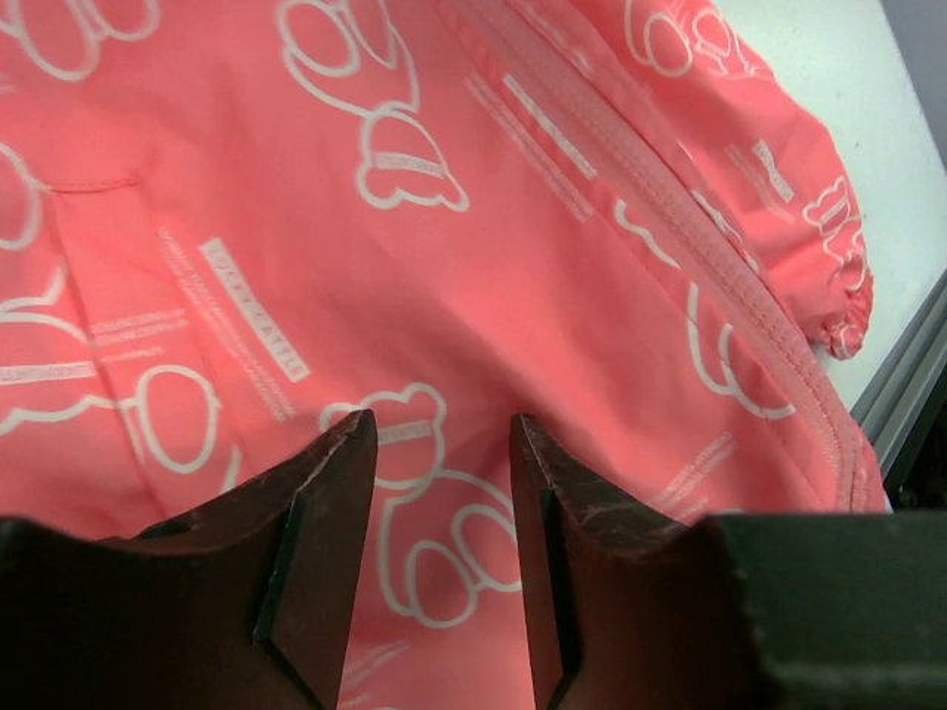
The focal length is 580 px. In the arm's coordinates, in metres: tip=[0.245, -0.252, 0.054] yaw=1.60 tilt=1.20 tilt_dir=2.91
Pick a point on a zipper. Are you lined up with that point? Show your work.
Zipper: at (524, 30)
Spot straight below the gripper: (441, 425)
Offset right in the image ≈ 0.013 m
Offset up in the image ≈ 0.112 m
Image right, in the arm's axes = (cos(yaw), sin(yaw)) = (cos(1.60), sin(1.60)) = (-0.029, 1.000)
Image up, in the arm's axes = (-sin(yaw), cos(yaw)) = (-1.000, -0.029)
Move = offset right * image right + offset up * image up = 0.013 * (-0.029, 1.000) + 0.112 * (-1.000, -0.029) = (-0.112, 0.010) m
New position = tip + move = (0.245, -0.252) + (-0.112, 0.010) = (0.133, -0.242) m
Distance to move = sqrt((-0.112)^2 + 0.010^2) = 0.112 m
Lined up (within 0.02 m)? 0.112 >= 0.02, so no
